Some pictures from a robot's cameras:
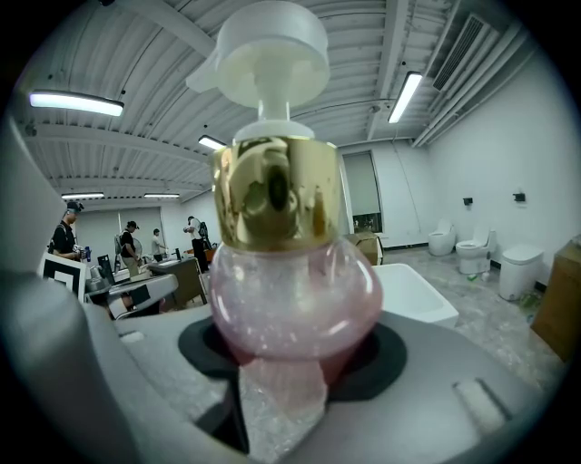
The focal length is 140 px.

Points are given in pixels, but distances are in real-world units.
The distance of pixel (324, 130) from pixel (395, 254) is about 3.2 m.
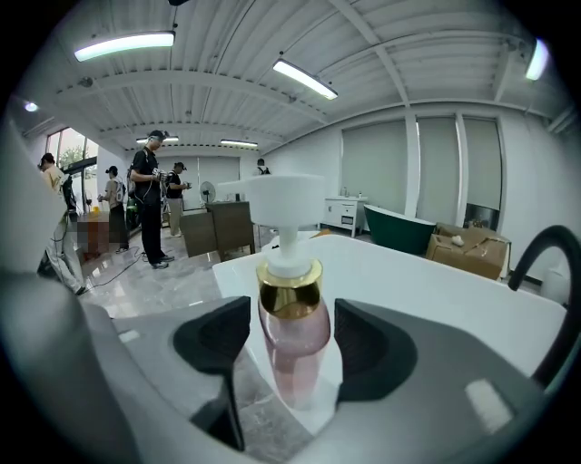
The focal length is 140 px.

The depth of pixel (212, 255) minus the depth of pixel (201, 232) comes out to 0.5 m.
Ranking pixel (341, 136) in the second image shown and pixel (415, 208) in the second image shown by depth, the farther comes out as pixel (341, 136) in the second image shown.
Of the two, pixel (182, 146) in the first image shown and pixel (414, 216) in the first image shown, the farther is pixel (414, 216) in the first image shown.
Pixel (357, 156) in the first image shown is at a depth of 3.1 m.
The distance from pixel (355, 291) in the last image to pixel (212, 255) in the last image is 2.0 m.
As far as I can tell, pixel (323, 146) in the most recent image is 3.4 m from the camera.
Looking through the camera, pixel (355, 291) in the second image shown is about 0.4 m away.
